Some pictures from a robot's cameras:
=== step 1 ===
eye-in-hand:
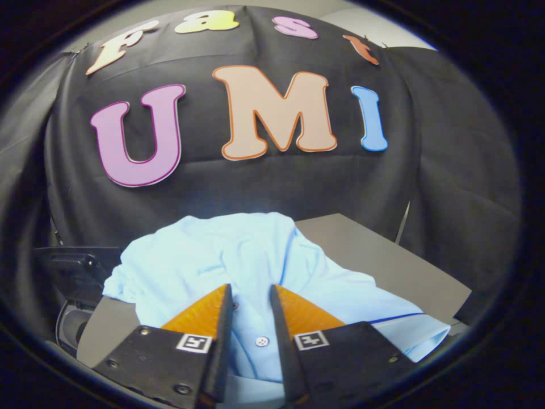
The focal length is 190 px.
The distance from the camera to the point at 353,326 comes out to 7 centimetres.
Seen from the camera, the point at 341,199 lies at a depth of 57 centimetres.
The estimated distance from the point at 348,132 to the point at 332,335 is 59 centimetres.
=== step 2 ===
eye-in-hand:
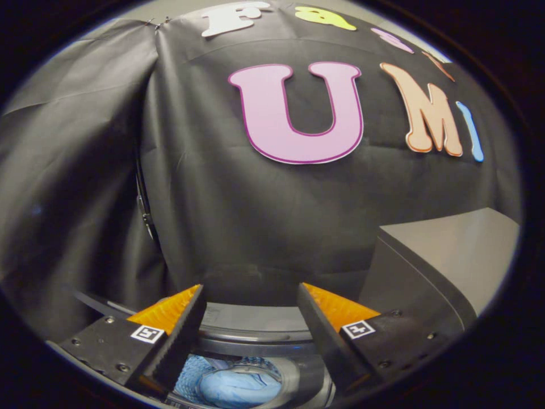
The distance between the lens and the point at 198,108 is 25 centimetres.
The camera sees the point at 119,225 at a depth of 28 centimetres.
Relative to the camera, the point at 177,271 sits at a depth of 32 centimetres.
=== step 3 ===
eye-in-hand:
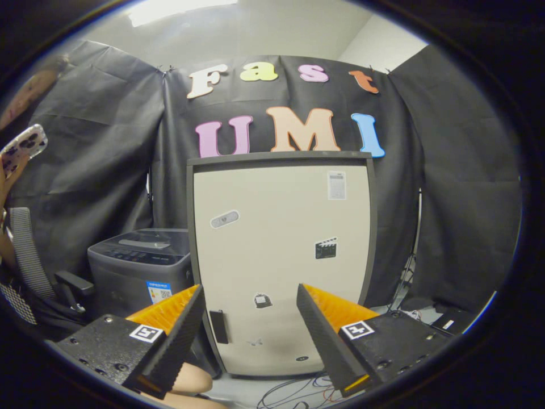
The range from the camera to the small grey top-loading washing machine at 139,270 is 37 centimetres.
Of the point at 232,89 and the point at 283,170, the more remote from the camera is the point at 232,89.
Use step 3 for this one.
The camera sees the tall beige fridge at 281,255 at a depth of 37 centimetres.
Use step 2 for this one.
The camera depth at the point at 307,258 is 30 centimetres.
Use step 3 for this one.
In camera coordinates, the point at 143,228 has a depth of 77 centimetres.
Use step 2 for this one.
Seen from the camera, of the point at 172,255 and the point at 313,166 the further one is the point at 172,255.
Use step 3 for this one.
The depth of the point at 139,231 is 71 centimetres.
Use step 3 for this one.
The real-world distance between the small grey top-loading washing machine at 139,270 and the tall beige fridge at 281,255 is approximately 38 centimetres.
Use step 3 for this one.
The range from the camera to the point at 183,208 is 83 centimetres.
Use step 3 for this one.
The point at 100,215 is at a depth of 51 centimetres.
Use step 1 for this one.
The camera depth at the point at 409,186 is 67 centimetres.
